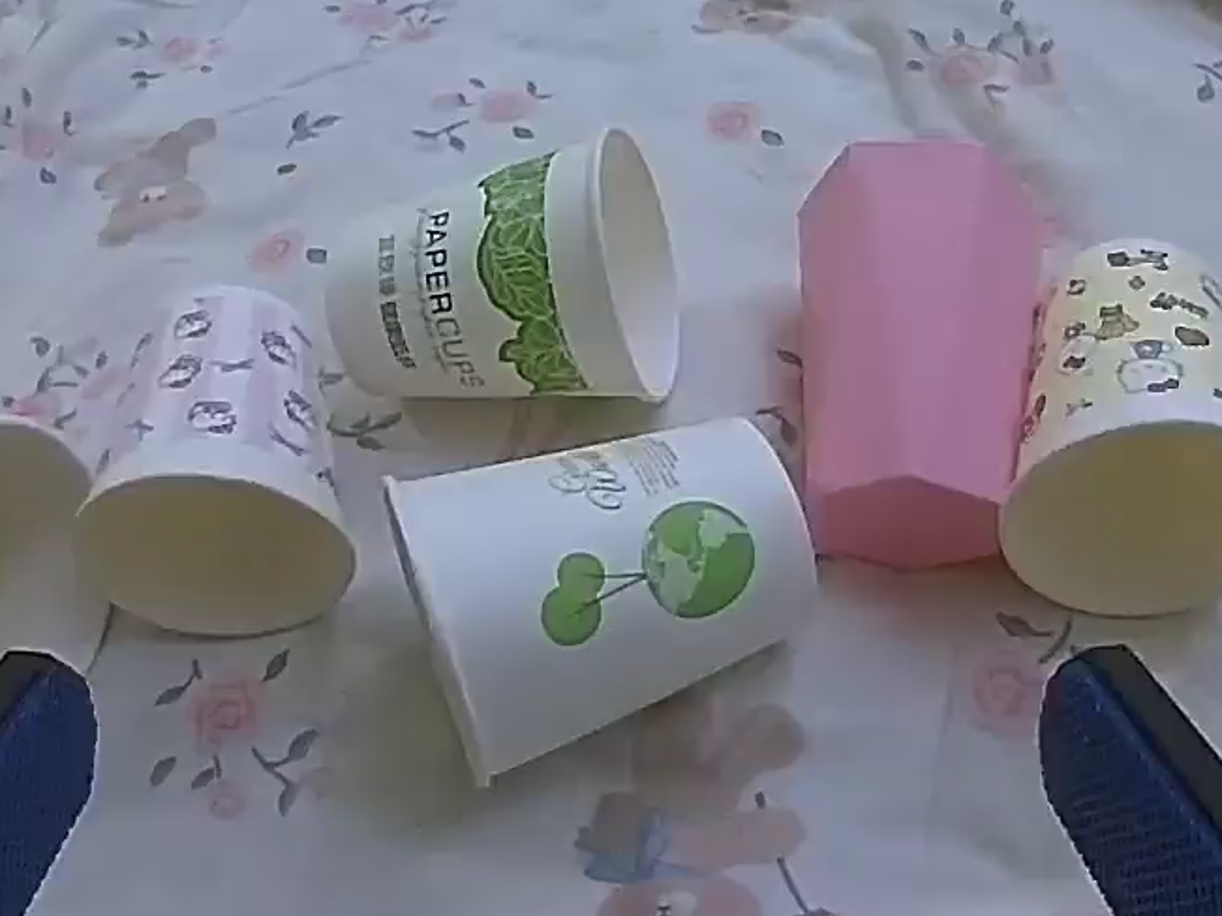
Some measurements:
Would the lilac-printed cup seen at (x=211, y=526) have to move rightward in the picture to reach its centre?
Yes
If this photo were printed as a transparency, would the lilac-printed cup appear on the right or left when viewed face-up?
Left
